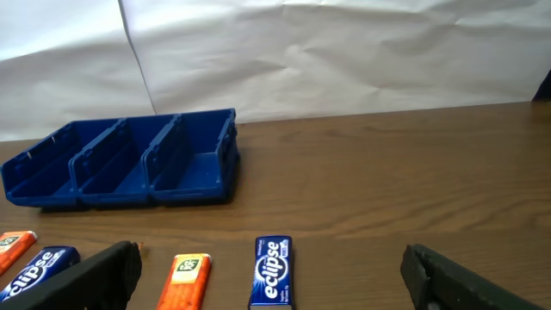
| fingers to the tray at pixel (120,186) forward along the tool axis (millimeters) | 294 |
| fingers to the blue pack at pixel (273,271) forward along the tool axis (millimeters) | 109 |
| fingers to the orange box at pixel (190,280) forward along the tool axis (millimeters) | 108 |
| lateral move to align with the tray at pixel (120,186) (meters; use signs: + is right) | -0.249 |
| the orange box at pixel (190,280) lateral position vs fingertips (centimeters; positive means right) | -8.3 |
